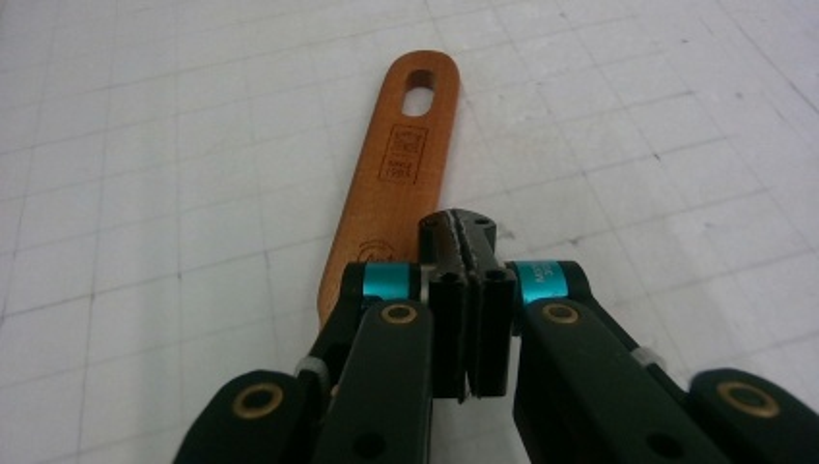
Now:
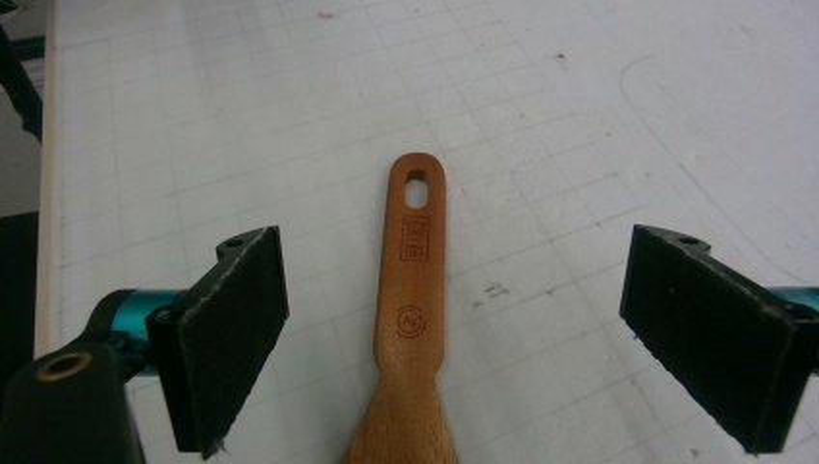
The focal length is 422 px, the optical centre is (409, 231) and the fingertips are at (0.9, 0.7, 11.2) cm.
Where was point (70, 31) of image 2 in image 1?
out of view
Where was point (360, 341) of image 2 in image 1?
[301, 283]
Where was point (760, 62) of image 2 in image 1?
out of view
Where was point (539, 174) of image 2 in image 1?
[578, 88]
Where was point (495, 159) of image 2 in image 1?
[518, 66]
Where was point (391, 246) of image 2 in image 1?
[368, 161]
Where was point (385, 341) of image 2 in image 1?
[335, 283]
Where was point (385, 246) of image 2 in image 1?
[361, 161]
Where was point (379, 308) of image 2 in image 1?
[337, 240]
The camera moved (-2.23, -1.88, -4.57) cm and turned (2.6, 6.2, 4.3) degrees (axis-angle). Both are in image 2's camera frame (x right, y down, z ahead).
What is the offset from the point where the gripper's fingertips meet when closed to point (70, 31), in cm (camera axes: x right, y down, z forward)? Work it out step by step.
In image 1: out of view, so can't triangulate
Depth ≈ 23.3 cm
Right of the camera ≈ -18.9 cm
Down from the camera ≈ -11.1 cm
Offset = (right, down, depth) − fingertips = (-18.9, -11.1, 23.3) − (0.9, 0.7, 11.2) = (-19.8, -11.8, 12.1) cm
Would the fingertips close on that exact spot? no
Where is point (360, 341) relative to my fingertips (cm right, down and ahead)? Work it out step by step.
In image 1: (301, 283)
Lens distortion: small
With the camera's turn undone = (301, 283) rotated by (-2.6, -6.2, -4.3) degrees = (255, 315)
Disparity in x = 255 − 360 = -105 px
Pixels from centre = 255 − 409 = -154 px
Depth = (focal length × move right − pixels from centre × move ahead) / disparity = (422 × (-2.23) − (-154) × (-4.57)) / (-105) = (-941.06 − 703.78) / (-105) = -1644.84 / (-105) = 15.7 cm
Right of the camera = (x − centre x) × depth / focal length = (360 − 409) × 15.7 / 422 = -1.8 cm
Down from the camera = (y − centre y) × depth / focal length = (341 − 231) × 15.7 / 422 = 4.1 cm
Offset = (right, down, depth) − fingertips = (-1.8, 4.1, 15.7) − (0.9, 0.7, 11.2) = (-2.7, 3.4, 4.5) cm
Would the fingertips close on that exact spot? no
